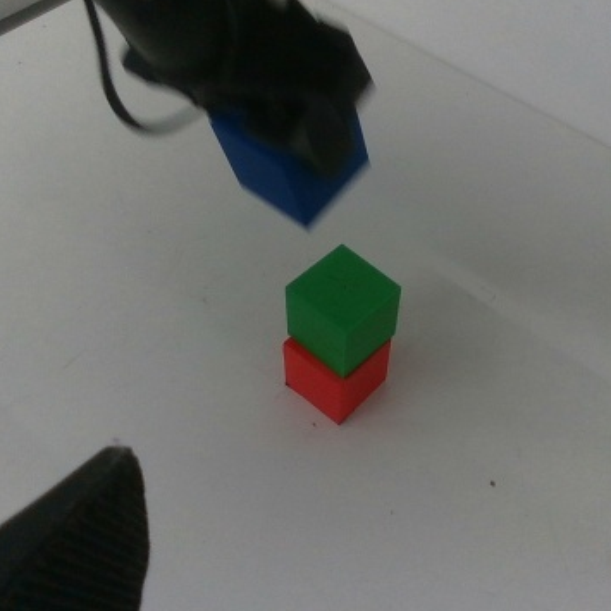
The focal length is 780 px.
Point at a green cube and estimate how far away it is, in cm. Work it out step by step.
Position in the image: (343, 295)
Endpoints: (304, 346), (380, 271)
Size in the image = √((380 − 304)² + (346 − 271)²) = 107 px
Physical size ≈ 6.6 cm
Distance from the camera = focal length × physical size / size in the image = 780 × 6.6 / 107 = 48.1 cm
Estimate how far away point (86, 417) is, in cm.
51.2
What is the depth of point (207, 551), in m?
0.461
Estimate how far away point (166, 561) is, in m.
0.456
